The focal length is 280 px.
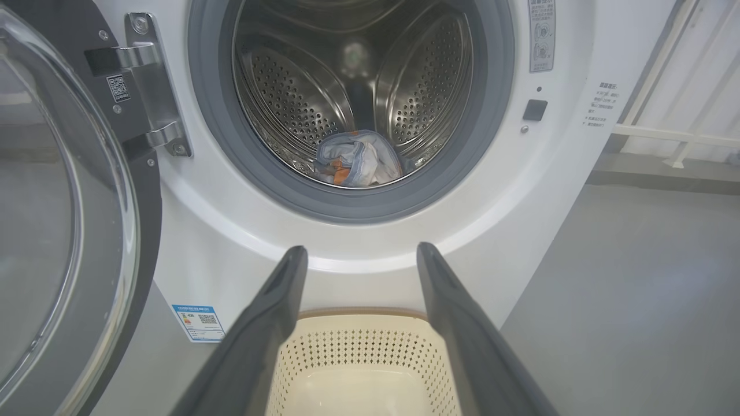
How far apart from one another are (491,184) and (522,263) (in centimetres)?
15.2

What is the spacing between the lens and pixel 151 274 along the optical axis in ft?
0.928

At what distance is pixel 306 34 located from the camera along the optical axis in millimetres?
505

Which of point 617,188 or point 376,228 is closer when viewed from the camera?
point 376,228

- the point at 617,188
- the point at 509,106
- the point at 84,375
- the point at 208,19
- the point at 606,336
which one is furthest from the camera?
the point at 617,188

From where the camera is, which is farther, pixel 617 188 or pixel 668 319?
pixel 617 188

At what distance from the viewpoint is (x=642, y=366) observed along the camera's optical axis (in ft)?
1.735

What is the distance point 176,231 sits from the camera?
36.2 cm

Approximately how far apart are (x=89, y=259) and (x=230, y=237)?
16.9 centimetres

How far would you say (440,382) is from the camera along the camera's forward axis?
0.448m

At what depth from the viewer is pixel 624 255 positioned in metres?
0.802

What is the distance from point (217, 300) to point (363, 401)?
11.76 inches

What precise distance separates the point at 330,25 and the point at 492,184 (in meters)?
0.398

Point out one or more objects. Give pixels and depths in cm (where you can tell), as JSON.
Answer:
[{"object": "gasket", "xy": [230, 137], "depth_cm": 31.0}, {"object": "drum", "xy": [288, 98]}, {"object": "basket", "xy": [358, 352], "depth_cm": 50.2}]

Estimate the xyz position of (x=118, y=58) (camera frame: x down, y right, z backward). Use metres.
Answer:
(-0.114, -0.201, -0.219)

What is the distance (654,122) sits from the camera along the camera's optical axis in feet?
4.086

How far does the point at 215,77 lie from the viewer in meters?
0.272

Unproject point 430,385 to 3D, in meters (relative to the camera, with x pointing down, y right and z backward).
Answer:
(0.315, 0.106, -0.475)
